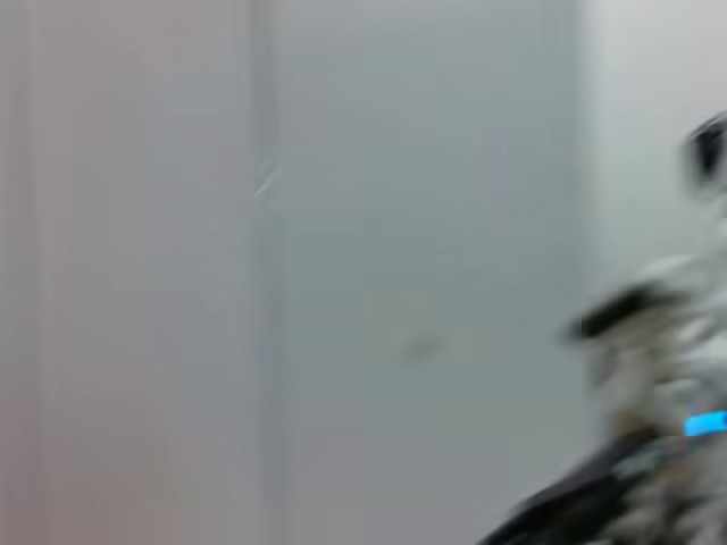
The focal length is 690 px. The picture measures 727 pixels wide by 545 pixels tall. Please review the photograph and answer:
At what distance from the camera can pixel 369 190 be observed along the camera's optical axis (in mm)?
878

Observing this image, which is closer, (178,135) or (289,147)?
(178,135)

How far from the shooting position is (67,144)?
24.83 inches

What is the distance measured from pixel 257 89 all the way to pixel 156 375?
0.383 m

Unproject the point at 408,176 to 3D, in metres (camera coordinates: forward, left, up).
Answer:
(0.863, -0.066, 0.124)

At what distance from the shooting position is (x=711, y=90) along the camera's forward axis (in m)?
1.889

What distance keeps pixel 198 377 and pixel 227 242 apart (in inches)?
6.00

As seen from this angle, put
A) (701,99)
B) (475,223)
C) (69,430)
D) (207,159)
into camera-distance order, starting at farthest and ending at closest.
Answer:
(701,99) → (475,223) → (207,159) → (69,430)

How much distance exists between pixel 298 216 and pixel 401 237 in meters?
0.139

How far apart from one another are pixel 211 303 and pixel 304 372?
9.15 inches

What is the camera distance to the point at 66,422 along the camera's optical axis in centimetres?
59.6

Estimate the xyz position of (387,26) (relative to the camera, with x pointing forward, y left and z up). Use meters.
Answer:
(0.863, -0.040, 0.309)

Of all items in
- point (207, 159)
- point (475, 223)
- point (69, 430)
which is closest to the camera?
point (69, 430)

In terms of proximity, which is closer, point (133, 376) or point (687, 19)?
point (133, 376)

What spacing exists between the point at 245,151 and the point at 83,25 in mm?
210

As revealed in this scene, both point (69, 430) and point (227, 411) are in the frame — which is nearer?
point (69, 430)

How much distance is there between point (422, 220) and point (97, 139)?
0.393m

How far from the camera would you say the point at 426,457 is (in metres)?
0.865

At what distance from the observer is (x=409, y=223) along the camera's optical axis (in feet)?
2.838

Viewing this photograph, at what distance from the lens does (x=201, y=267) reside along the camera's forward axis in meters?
0.698

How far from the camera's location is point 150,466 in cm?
61.1

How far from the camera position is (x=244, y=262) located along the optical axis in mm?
781

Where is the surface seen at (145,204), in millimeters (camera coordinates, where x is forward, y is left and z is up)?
(638, 193, 65)
